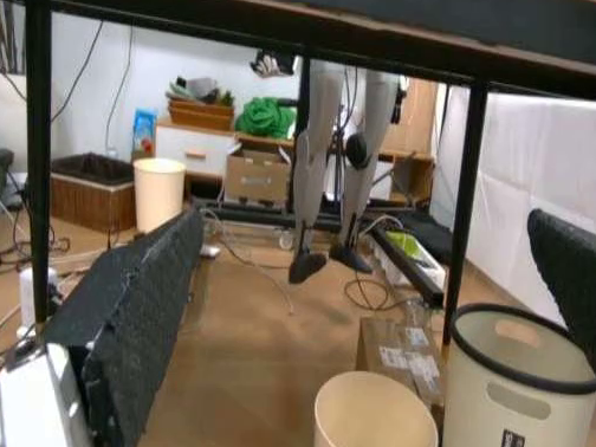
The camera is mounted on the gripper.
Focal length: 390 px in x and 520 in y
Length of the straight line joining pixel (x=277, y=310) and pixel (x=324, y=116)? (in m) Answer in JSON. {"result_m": 0.640}
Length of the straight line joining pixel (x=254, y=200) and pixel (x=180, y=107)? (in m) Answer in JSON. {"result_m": 0.614}
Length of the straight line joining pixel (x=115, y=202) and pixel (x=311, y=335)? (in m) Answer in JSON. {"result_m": 1.132}
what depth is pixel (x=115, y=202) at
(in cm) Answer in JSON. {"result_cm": 192.1}
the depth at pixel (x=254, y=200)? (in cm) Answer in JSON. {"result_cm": 224.2}
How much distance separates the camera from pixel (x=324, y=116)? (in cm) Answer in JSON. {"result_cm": 118.8}
